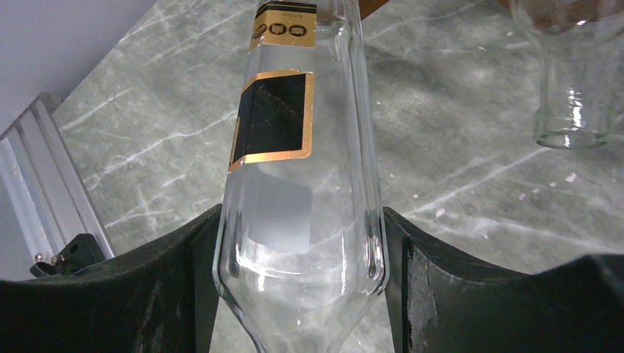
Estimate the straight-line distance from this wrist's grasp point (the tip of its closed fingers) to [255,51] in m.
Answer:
0.087

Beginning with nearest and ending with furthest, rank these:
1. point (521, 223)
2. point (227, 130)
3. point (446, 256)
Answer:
point (446, 256) → point (521, 223) → point (227, 130)

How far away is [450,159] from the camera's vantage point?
0.228m

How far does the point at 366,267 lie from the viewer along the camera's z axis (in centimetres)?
11.5

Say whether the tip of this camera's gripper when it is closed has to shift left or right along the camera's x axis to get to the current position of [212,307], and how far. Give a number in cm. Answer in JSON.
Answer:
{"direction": "left", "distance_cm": 3.6}

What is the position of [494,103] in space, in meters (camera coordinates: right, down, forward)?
(0.126, -0.051, 0.226)

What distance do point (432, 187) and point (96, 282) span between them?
208 mm

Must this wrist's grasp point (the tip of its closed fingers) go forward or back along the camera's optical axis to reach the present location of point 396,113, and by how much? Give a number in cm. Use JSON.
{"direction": "forward", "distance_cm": 9.7}

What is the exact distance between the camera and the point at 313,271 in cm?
11.1

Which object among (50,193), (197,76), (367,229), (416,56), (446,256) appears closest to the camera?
(446,256)

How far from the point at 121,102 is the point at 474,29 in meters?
0.349

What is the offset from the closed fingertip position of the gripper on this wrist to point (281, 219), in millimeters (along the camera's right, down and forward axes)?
(-8, -2, -32)

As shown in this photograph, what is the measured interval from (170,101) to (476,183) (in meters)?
0.290

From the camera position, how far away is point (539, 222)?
20.3 centimetres

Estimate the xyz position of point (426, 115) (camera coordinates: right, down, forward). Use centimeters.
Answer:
(8.2, -4.5, 23.9)

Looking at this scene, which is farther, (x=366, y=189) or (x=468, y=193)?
(x=468, y=193)

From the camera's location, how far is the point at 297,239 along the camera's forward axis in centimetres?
11.4

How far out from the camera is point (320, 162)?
129mm

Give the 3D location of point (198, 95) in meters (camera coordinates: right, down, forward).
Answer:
(-0.117, -0.077, 0.312)

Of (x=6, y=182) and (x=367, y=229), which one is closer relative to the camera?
(x=367, y=229)

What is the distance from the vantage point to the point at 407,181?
0.768 feet

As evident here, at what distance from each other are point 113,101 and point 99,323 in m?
0.357

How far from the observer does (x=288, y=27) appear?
0.552 feet

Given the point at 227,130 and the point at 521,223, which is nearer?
the point at 521,223

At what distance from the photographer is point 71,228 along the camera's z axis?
32.8 cm

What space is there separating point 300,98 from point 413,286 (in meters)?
0.090

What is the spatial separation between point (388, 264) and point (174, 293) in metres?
0.074
